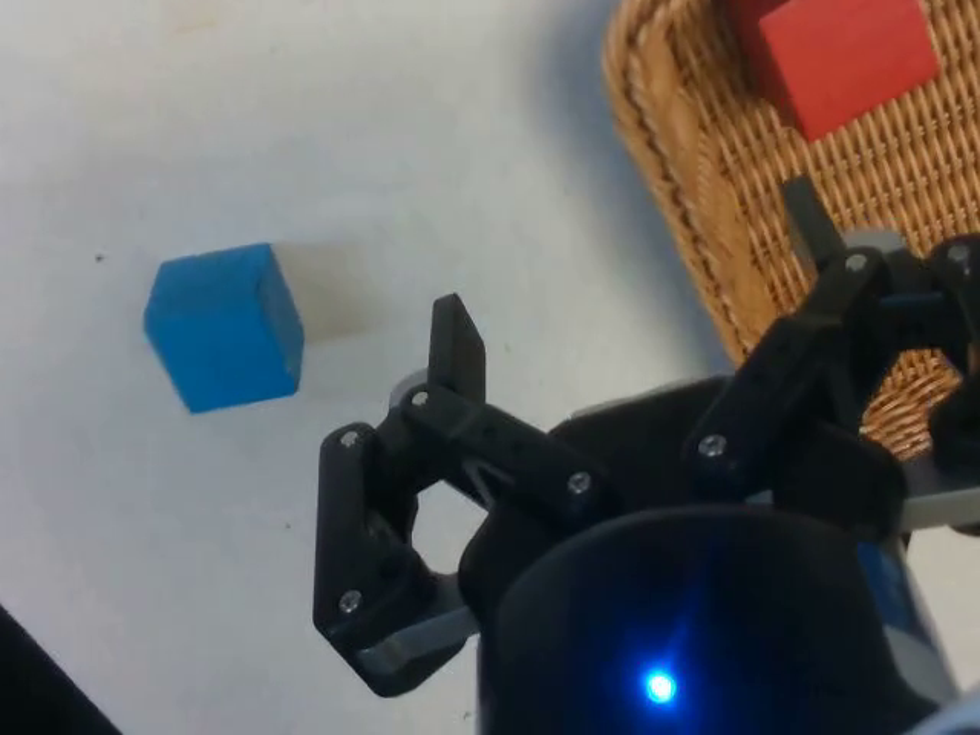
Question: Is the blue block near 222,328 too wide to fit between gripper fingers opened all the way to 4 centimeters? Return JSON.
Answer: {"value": true}

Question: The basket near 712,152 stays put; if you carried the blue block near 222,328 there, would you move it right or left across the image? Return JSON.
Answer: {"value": "right"}

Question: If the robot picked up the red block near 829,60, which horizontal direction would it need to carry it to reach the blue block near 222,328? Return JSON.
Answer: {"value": "left"}

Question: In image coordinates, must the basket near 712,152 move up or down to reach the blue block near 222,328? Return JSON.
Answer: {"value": "down"}

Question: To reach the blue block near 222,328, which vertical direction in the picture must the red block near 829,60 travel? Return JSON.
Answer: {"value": "down"}

